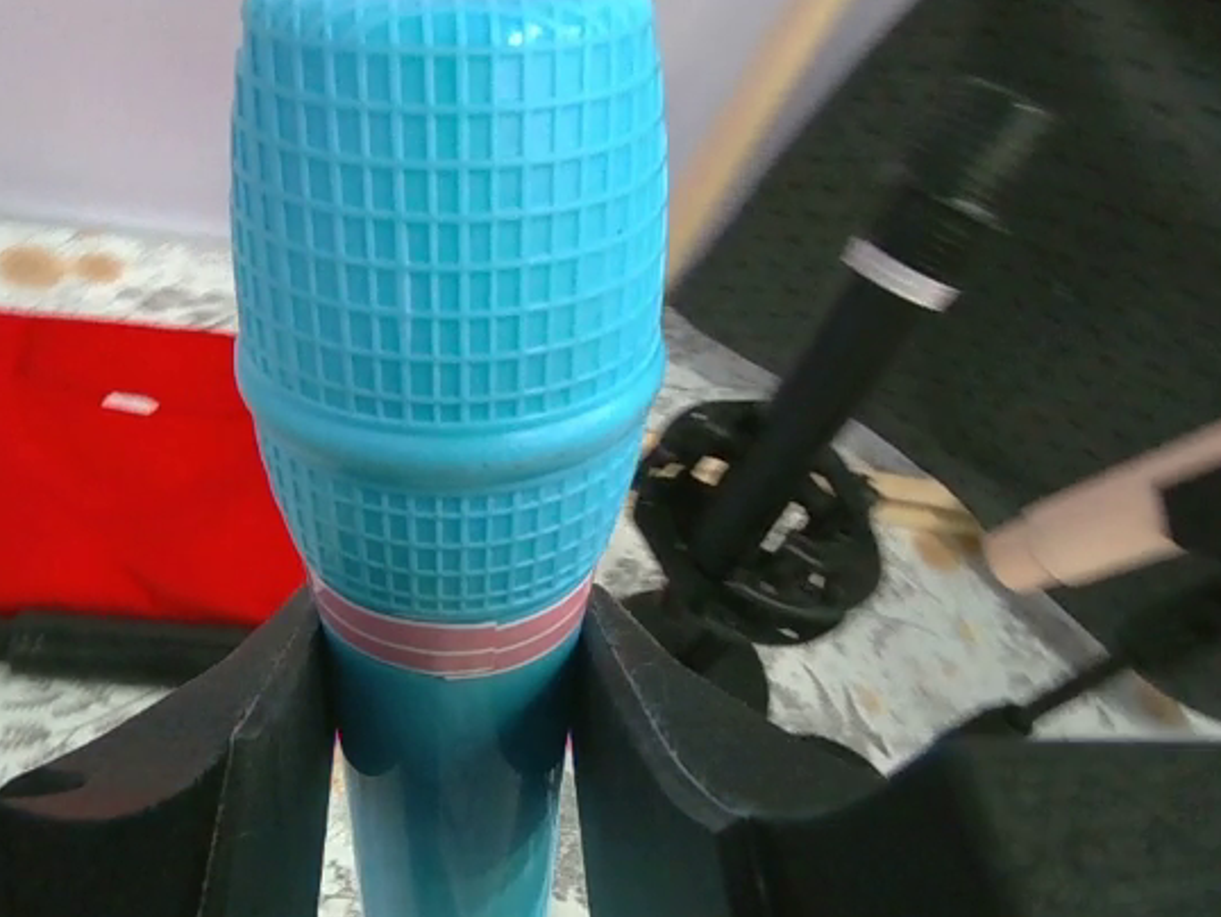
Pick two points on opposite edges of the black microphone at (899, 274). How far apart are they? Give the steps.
Actual size ≈ 19.7 cm
Edges: (701, 568), (1020, 96)
Apparent size = √((1020 − 701)² + (568 − 96)²) = 570 px
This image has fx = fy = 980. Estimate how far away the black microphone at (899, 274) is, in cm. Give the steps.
Distance = focal length × actual size ÷ apparent size = 980 × 19.7 ÷ 570 = 33.9 cm
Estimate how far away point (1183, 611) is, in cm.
35.0
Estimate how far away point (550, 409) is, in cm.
8.9
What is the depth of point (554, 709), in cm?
12.3
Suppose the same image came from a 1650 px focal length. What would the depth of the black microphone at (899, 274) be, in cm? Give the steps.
Distance = focal length × actual size ÷ apparent size = 1650 × 19.7 ÷ 570 = 57.0 cm
